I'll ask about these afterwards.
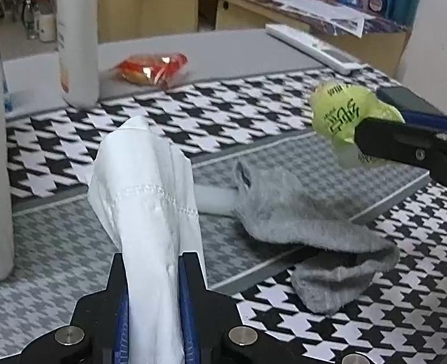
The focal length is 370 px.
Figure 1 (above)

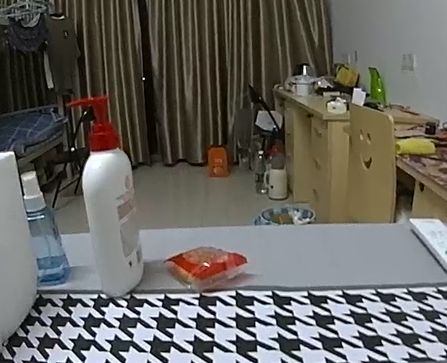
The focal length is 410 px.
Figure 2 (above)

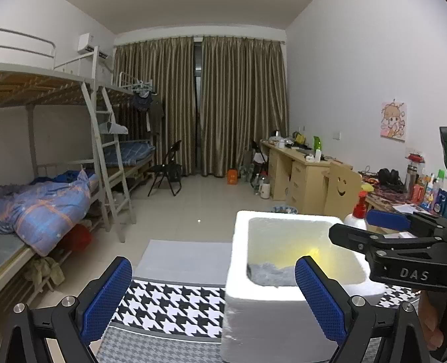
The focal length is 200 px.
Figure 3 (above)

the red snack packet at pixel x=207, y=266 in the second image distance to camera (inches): 16.2
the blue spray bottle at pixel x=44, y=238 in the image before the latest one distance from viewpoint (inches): 16.8
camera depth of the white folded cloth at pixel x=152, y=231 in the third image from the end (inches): 4.2
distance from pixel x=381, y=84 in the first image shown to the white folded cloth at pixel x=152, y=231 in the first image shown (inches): 21.0
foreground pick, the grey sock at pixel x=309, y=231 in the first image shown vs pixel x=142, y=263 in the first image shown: pixel x=142, y=263 in the first image shown
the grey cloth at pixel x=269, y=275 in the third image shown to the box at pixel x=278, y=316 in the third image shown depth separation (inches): 4.5
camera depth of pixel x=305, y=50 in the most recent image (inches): 102.7
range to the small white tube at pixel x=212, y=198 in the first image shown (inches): 10.3
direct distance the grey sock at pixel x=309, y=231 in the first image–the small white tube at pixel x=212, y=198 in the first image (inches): 2.9
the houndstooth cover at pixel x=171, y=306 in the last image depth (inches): 11.9
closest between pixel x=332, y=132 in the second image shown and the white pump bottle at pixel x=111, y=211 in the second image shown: white pump bottle at pixel x=111, y=211 in the second image shown
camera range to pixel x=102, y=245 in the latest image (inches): 63.0
